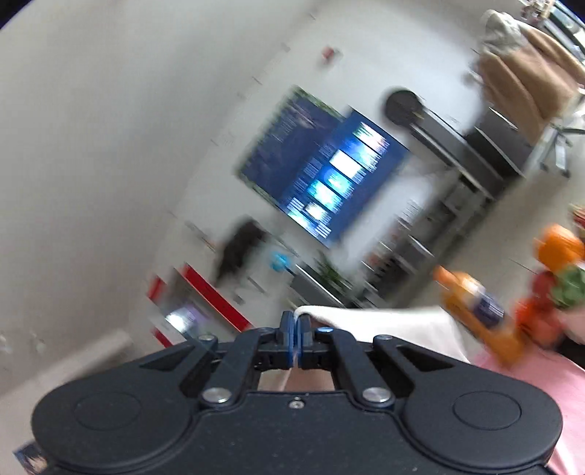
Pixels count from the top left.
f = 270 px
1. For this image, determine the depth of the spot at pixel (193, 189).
2.98 m
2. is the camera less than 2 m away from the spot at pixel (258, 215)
no
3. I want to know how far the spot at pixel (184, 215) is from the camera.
3.09 m
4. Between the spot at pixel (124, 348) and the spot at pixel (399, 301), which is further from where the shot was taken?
the spot at pixel (124, 348)
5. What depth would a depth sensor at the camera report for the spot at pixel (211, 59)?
1.89 m
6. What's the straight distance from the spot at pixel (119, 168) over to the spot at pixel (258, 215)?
1.49 m
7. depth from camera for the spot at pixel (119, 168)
1.99 m
